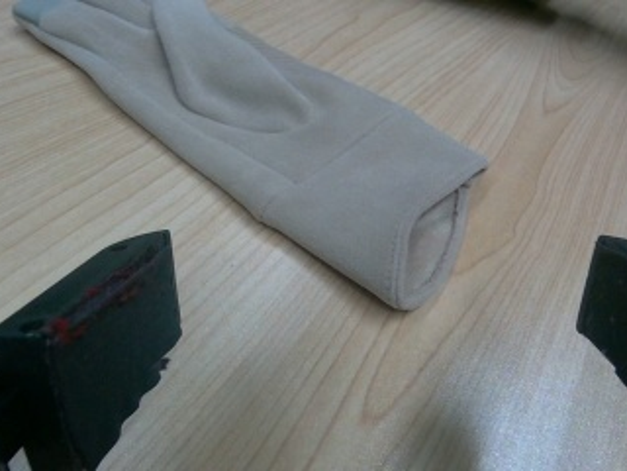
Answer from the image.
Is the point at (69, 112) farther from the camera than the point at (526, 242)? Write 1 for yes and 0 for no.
1
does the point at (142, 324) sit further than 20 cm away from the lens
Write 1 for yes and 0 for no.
0
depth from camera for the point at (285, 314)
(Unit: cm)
12.9 cm.
